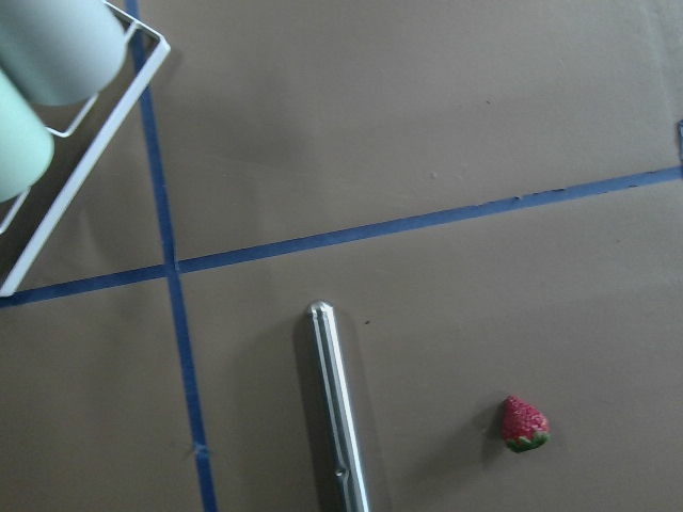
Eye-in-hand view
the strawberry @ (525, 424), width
2.9 cm
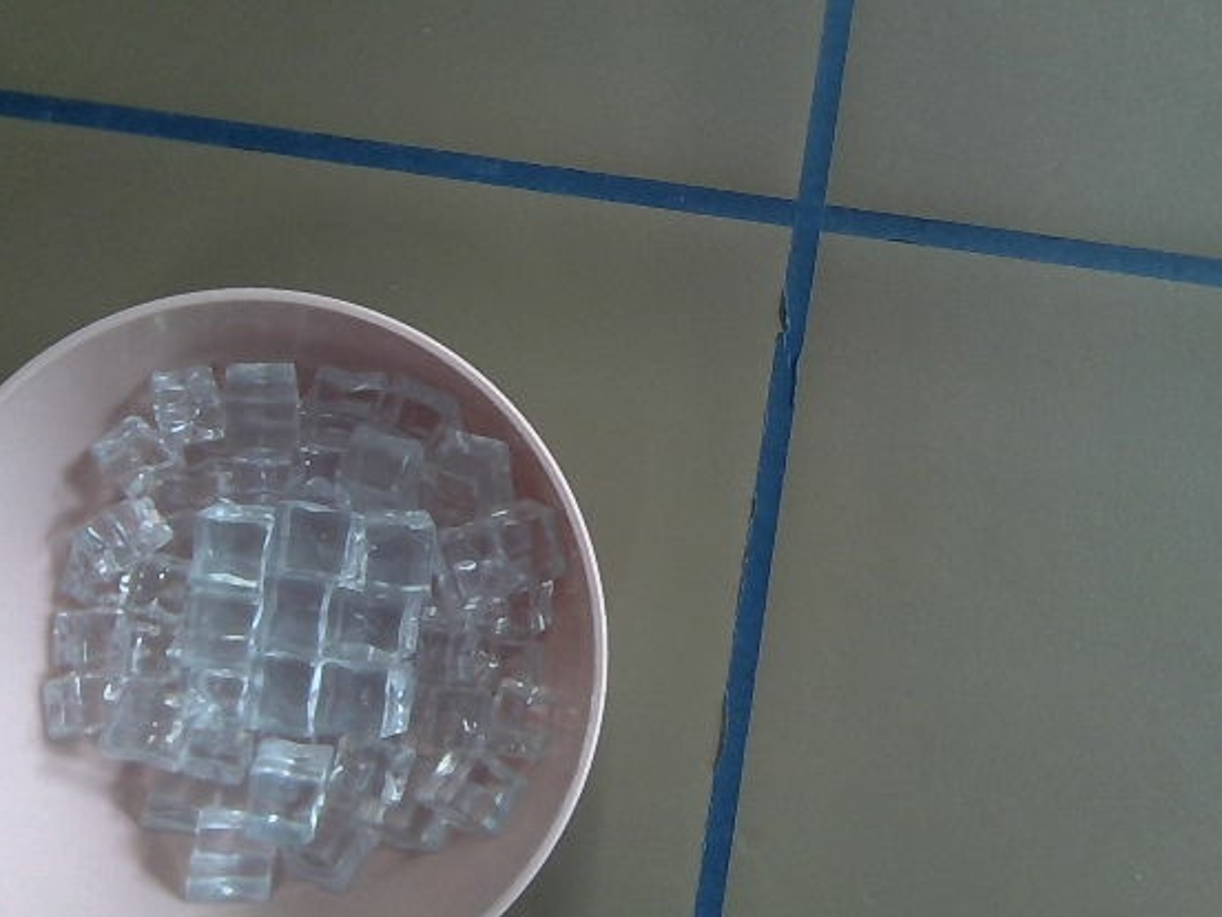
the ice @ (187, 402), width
2.1 cm
